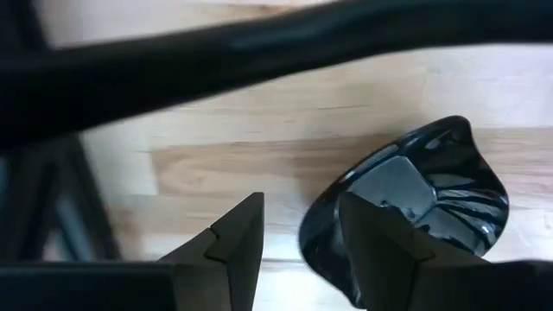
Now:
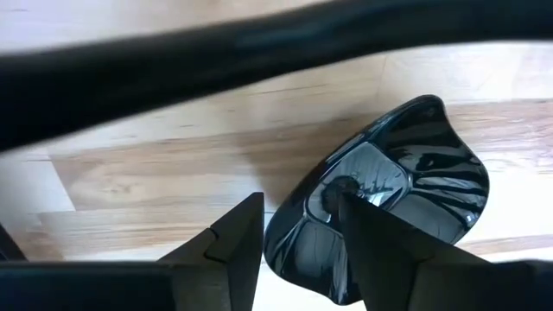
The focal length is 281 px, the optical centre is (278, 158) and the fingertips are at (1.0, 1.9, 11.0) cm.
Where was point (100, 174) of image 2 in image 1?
[183, 167]
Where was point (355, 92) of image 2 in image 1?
[395, 112]
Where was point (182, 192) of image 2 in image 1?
[241, 188]
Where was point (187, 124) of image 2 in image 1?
[255, 131]
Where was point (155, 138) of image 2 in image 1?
[228, 140]
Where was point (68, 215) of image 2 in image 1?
[151, 199]
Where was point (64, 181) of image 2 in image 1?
[155, 170]
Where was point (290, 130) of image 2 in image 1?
[336, 141]
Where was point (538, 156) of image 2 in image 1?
out of view
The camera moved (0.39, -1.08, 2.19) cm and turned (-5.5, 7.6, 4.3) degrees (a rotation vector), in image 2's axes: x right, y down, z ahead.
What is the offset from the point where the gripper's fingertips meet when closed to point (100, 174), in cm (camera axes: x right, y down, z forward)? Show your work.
In image 1: (183, 167)
Lens distortion: small
Without the rotation = (183, 167) rotated by (5.5, -7.6, -4.3) degrees = (139, 149)
Disparity in x = 139 - 100 = 39 px
Pixels from centre = 139 - 278 = -139 px
Depth = (focal length * move right - pixels from centre * move ahead) / disparity = (281 * 0.39 - (-139) * 2.19) / 39 = (109.59 - (-304.41)) / 39 = 414 / 39 = 10.6 cm
Right of the camera = (x - centre x) * depth / focal length = (100 - 278) * 10.6 / 281 = -6.7 cm
Down from the camera = (y - centre y) * depth / focal length = (174 - 158) * 10.6 / 281 = 0.6 cm
Offset = (right, down, depth) - fingertips = (-6.7, 0.6, 10.6) - (1.0, 1.9, 11.0) = (-7.7, -1.3, -0.4) cm
If I closed now, would that point be between the fingertips? no
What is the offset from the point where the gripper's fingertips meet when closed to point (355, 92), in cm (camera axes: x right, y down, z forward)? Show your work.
In image 1: (395, 112)
Lens distortion: small, but the shift is too small to rely on once the turn is undone
Depth ~ 10.2 cm
Right of the camera = (x - centre x) * depth / focal length = (355 - 278) * 10.2 / 281 = 2.8 cm
Down from the camera = (y - centre y) * depth / focal length = (92 - 158) * 10.2 / 281 = -2.4 cm
Offset = (right, down, depth) - fingertips = (2.8, -2.4, 10.2) - (1.0, 1.9, 11.0) = (1.8, -4.3, -0.8) cm
If I closed now, would that point be between the fingertips? no
